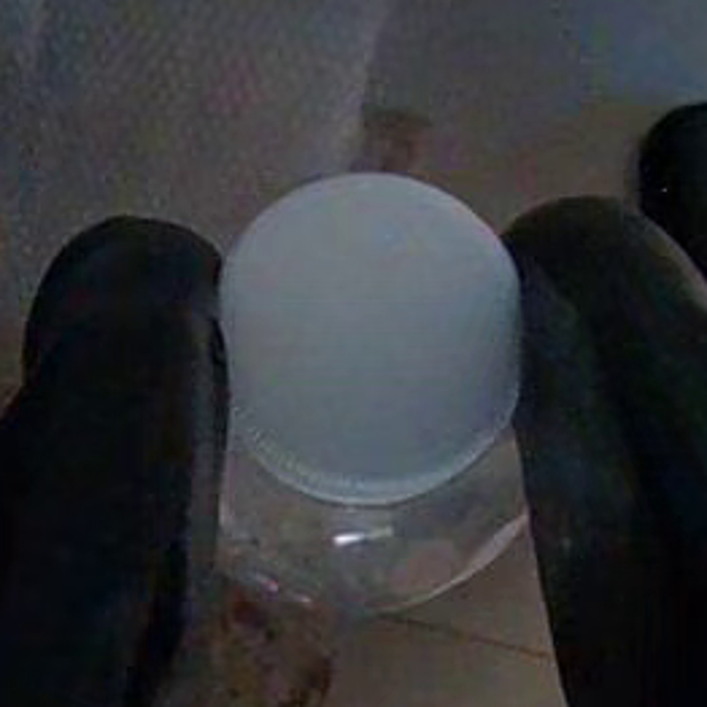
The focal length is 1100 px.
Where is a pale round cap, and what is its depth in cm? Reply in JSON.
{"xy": [373, 333], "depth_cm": 9.6}
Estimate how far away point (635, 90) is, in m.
0.608
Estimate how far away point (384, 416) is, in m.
0.095
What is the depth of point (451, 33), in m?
0.621
